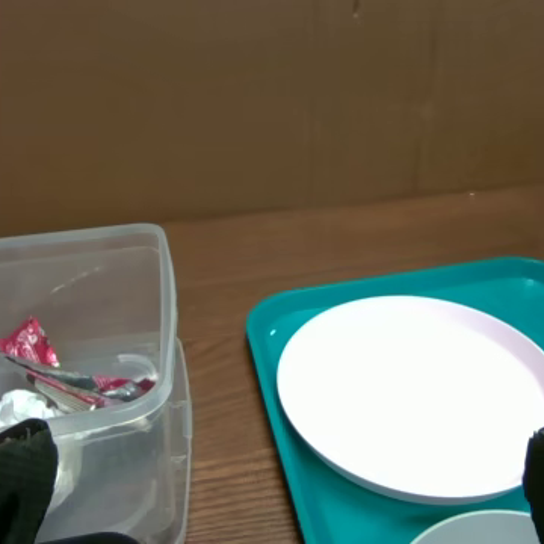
The left-right offset of the plate at x=420, y=390 with respect to the end effector is 8.8 centimeters right.
The along-axis distance from the fingertips to the plate at x=420, y=390 works out to 19.7 centimeters.
